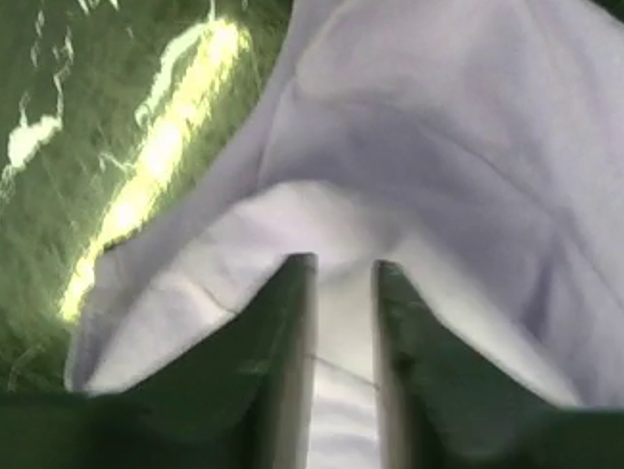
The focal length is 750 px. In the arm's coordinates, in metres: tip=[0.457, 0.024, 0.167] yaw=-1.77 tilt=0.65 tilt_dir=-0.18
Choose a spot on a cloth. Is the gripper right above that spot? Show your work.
Cloth: pixel (461, 125)
Spot straight below the gripper: (352, 152)
Offset right in the picture ≈ 0.043 m
Offset up in the picture ≈ 0.011 m
Picture right, in the arm's axes = (cos(yaw), sin(yaw)) = (cos(-1.77), sin(-1.77)) = (-0.198, -0.980)
Picture up, in the arm's axes = (-sin(yaw), cos(yaw)) = (0.980, -0.198)
Move = offset right * picture right + offset up * picture up = 0.043 * (-0.198, -0.980) + 0.011 * (0.980, -0.198) = (0.002, -0.044) m
Target = tip + move = (0.457, 0.024) + (0.002, -0.044) = (0.459, -0.020) m
Distance to move = sqrt(0.002^2 + (-0.044)^2) = 0.044 m
Lined up (within 0.02 m)? 0.044 >= 0.02, so no
